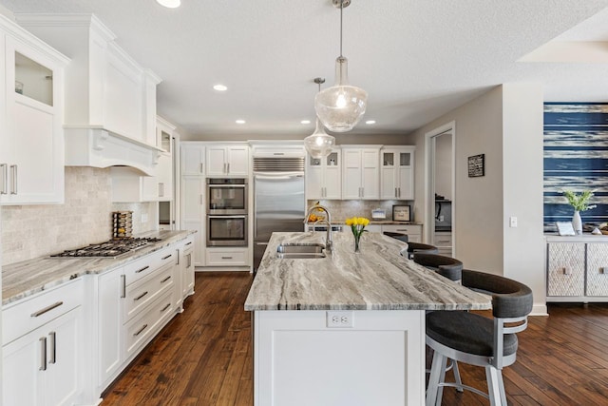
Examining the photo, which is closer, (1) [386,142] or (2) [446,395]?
(2) [446,395]

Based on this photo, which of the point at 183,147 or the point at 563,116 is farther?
the point at 183,147

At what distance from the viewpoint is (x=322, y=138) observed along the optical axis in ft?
11.2

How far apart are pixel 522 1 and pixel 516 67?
3.77 ft

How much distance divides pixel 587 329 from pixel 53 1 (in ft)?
17.6

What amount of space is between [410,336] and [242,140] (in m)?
5.27

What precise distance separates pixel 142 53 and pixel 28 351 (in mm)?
2333

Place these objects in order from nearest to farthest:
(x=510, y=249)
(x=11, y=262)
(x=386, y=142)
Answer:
1. (x=11, y=262)
2. (x=510, y=249)
3. (x=386, y=142)

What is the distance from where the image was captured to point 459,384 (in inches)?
70.1

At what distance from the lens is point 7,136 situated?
1.59 meters

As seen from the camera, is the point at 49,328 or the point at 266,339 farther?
the point at 49,328

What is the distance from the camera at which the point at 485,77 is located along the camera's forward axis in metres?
3.07

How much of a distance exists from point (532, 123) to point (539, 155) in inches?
14.5

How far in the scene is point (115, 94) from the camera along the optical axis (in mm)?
2463

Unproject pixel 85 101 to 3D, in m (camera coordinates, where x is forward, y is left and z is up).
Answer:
(2.10, 1.58, 0.74)

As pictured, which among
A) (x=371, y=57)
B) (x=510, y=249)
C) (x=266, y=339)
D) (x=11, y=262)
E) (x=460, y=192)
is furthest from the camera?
(x=460, y=192)

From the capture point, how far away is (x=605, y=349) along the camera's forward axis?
102 inches

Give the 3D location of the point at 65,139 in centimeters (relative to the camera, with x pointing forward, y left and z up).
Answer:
(205, 168, 45)

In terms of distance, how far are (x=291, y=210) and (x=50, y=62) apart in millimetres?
3696

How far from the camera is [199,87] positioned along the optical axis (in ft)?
11.0

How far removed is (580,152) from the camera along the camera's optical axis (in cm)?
378

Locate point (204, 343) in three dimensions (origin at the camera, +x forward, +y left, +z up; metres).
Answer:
(2.71, 0.92, -1.31)

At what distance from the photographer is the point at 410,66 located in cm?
281
